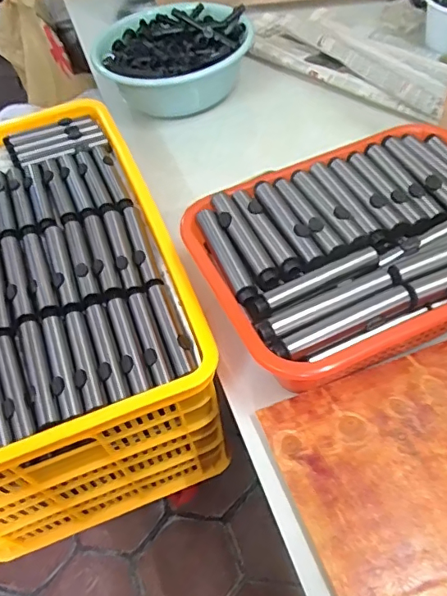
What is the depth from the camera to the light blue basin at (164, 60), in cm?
95.8
